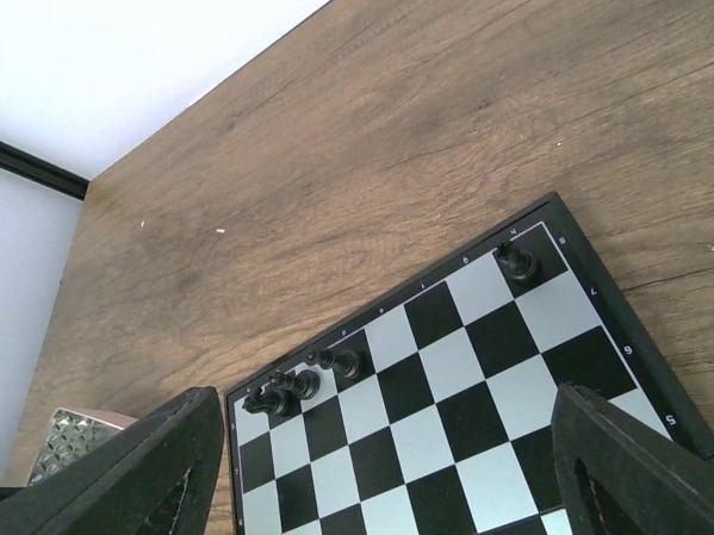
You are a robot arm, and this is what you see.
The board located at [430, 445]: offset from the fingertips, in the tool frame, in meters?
right by 0.024 meters, down by 0.126 meters, forward by 0.107 meters

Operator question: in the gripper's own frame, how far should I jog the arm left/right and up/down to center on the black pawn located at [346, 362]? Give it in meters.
left by 0.024 meters, down by 0.111 meters

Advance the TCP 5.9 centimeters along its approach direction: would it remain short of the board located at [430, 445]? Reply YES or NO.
YES

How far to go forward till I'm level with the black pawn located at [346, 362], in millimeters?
155 millimeters

